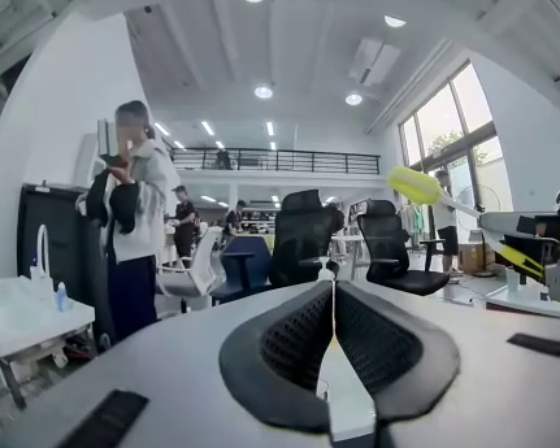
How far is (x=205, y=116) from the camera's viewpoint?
6645mm

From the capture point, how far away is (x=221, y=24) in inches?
136.44

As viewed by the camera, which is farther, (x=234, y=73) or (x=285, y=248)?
(x=234, y=73)

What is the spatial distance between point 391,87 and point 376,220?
5.370 meters

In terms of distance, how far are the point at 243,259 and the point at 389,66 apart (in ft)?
18.198

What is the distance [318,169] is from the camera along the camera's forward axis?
21.332 ft

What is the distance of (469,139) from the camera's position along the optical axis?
263.6cm

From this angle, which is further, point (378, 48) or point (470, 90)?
point (378, 48)

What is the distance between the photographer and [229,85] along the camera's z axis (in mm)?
5580

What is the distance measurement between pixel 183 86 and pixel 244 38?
107.29 inches

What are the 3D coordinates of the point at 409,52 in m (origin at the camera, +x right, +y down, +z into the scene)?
(3.075, -4.307, 3.007)

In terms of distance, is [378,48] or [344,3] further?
[378,48]

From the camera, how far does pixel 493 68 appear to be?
1.398 m

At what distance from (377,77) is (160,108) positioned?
7.510 metres

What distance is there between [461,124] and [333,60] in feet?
12.783

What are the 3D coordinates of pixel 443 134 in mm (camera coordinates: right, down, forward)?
(4005, -2141, 3408)

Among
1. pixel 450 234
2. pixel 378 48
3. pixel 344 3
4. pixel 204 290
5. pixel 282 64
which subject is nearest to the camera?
pixel 344 3

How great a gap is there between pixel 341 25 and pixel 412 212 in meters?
5.279

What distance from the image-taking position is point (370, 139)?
252.79 inches

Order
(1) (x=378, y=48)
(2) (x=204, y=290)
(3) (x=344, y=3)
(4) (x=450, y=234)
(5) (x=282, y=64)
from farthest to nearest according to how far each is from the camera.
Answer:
(5) (x=282, y=64) → (1) (x=378, y=48) → (4) (x=450, y=234) → (2) (x=204, y=290) → (3) (x=344, y=3)

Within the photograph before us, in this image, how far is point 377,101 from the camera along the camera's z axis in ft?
17.330

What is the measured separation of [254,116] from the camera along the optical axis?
671.4 cm

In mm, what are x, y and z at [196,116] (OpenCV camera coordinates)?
(-3265, -3799, 6613)
